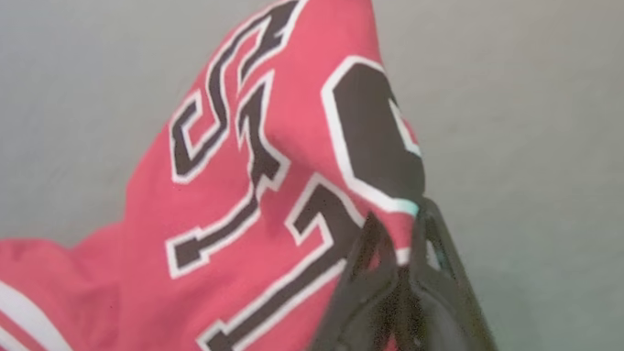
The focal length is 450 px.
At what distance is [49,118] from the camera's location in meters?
0.32

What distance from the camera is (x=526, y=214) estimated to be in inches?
8.01

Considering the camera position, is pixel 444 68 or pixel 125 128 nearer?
pixel 444 68

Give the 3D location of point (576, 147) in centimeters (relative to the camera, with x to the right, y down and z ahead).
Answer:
(13.7, -1.5, 21.6)

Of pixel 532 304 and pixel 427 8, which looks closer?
pixel 532 304

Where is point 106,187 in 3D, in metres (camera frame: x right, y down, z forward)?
(-0.112, 0.007, 0.274)

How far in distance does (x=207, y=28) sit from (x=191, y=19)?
2.1 centimetres

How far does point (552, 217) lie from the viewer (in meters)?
0.20

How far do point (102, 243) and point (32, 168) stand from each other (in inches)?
3.64

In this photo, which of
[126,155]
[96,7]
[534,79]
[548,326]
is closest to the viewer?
[548,326]

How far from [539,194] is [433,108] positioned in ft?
0.25

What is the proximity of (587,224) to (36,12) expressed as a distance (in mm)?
438

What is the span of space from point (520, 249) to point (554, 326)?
3.6 centimetres

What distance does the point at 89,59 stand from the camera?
35.1 centimetres

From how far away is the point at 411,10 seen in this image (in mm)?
302

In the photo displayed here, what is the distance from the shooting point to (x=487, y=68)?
0.26 meters

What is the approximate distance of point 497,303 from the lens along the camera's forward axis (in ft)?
0.61

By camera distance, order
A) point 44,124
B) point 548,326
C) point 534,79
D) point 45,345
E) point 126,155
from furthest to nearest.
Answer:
point 44,124, point 126,155, point 534,79, point 45,345, point 548,326

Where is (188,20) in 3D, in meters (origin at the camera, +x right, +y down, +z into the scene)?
(-0.088, -0.112, 0.347)

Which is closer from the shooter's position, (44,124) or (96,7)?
(44,124)

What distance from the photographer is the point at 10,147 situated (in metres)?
0.32

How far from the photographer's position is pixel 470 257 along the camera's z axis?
200 mm

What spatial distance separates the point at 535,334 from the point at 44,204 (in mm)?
266
